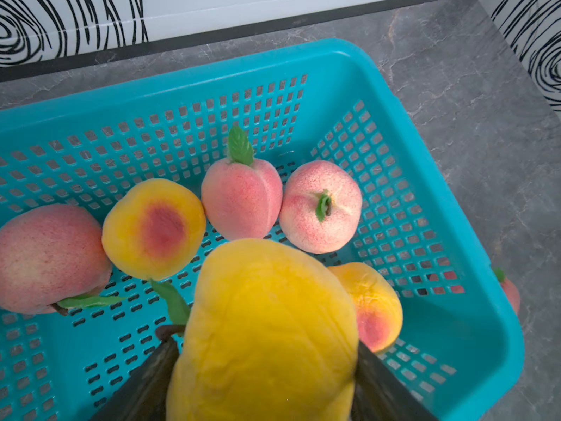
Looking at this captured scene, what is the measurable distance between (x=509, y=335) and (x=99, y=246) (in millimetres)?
291

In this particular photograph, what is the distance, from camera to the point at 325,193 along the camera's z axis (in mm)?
203

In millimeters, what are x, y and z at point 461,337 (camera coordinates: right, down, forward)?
(132, 88, 186)

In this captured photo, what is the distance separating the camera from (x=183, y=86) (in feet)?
0.514

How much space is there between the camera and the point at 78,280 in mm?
149

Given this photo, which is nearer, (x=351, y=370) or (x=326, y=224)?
(x=351, y=370)

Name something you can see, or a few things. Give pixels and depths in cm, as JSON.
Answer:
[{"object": "basket", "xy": [179, 91], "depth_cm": 15.7}, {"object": "yellow peach", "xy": [266, 329], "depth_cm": 7.1}]

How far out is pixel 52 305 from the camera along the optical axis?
0.496ft

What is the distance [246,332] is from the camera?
69 millimetres

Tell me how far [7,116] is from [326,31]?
377mm

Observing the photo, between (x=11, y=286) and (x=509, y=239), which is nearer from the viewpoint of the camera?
(x=11, y=286)

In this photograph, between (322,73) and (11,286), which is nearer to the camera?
(11,286)

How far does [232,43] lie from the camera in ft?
1.014

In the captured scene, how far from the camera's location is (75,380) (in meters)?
0.177

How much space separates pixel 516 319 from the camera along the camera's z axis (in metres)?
0.177

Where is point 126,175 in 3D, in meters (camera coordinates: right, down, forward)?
(-0.131, -0.028, 0.189)

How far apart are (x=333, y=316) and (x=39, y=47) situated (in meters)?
0.397

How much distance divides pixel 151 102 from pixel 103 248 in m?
0.106
